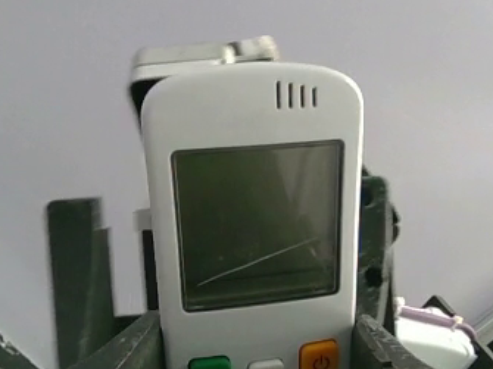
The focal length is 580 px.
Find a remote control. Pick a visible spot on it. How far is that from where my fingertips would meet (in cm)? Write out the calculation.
Where the fingertips would meet: at (256, 327), depth ≈ 14.9 cm
Remote control: at (253, 144), depth ≈ 11.6 cm
Forward = object depth - fingertip depth = 11.6 - 14.9 = -3.3 cm
Right of the fingertips ≈ 0.0 cm
Down from the fingertips ≈ -4.1 cm
Total distance = √(forward² + right² + down²) = √((-3.3)² + 0.0² + (-4.1)²) = 5.3 cm
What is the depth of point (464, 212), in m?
0.82
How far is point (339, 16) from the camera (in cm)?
71.7
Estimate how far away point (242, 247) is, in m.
0.12
